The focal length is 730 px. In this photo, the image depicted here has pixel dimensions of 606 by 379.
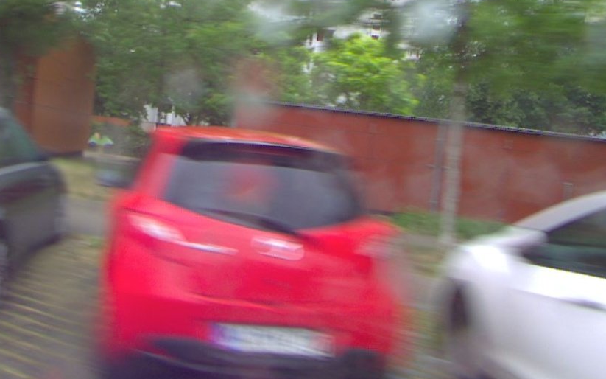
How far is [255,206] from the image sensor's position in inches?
147

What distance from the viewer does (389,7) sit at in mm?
10109

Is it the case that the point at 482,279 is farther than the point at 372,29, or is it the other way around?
the point at 372,29

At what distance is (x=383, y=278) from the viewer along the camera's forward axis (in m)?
3.91

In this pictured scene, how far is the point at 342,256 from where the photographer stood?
3.78m

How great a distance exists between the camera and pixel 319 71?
88.1 ft

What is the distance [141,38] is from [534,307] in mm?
17058

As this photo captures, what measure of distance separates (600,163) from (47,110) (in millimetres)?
13181

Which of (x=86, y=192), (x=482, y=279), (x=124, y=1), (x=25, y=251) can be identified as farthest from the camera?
(x=124, y=1)

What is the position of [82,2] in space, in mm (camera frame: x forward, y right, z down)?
(12606, -3992, -3257)

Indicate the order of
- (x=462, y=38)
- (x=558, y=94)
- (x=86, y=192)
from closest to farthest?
(x=462, y=38) < (x=558, y=94) < (x=86, y=192)

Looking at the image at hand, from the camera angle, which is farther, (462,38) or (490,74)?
(490,74)

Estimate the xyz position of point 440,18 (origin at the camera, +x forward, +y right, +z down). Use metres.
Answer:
(9.50, 1.72, -2.10)

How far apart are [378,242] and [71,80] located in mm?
17281

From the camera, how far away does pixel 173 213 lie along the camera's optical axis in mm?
3679

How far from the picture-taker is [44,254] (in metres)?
7.21

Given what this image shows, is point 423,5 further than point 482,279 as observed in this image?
Yes

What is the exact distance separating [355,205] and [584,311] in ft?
3.93

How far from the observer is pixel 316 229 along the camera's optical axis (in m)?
3.73

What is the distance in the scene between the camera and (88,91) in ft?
73.3

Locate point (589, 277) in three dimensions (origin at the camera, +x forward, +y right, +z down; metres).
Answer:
(3.90, 1.40, 0.42)

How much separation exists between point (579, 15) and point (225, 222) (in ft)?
25.8

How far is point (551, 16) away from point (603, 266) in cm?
700
